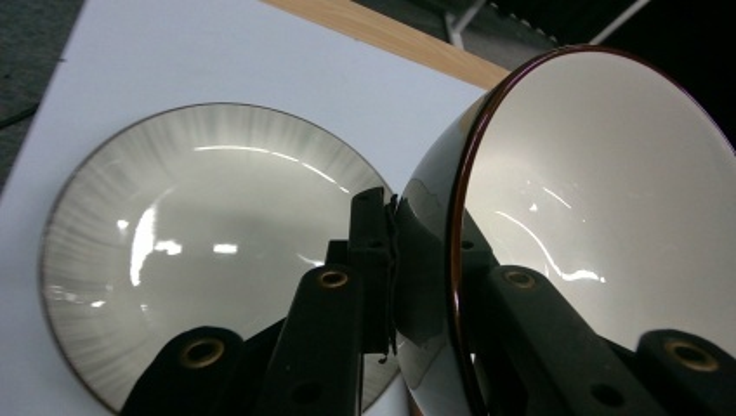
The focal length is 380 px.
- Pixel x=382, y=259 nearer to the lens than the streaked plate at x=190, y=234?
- Yes.
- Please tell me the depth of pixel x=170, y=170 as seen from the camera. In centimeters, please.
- About 20 centimeters.
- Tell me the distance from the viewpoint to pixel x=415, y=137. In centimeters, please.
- 34 centimeters, roughly.
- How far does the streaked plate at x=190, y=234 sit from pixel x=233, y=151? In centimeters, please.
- I get 6 centimeters.
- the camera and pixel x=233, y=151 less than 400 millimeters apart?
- Yes.
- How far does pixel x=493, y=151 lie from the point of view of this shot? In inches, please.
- Somewhere near 6 inches.
